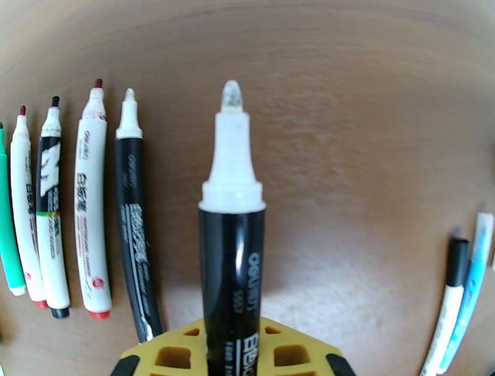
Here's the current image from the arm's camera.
Q: For alignment with the black-barrelled plastic marker pen near (x=232, y=247), how much vertical motion in the tool frame does the gripper need, in cm? Roughly is fine. Say it as you would aloud.
A: Up by five centimetres.
